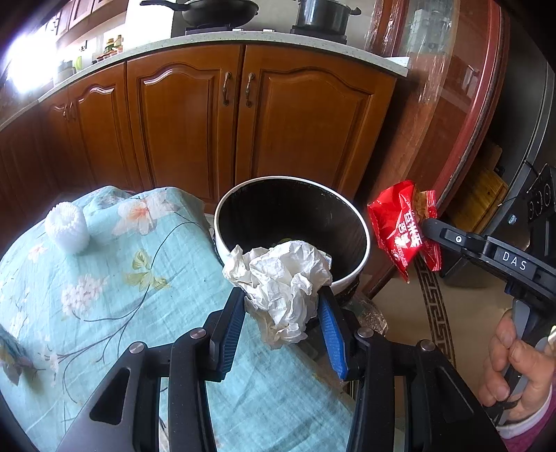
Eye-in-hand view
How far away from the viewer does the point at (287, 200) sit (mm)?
346 millimeters
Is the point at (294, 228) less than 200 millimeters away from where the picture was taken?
No
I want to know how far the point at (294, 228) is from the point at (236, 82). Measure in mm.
476 millimeters
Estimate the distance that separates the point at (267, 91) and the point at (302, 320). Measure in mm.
627 millimeters
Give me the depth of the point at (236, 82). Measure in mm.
490 millimeters
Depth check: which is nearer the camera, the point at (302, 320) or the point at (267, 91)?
The point at (302, 320)
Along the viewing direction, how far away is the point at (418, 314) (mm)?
752 millimeters
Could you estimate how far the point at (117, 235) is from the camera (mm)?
231 millimeters
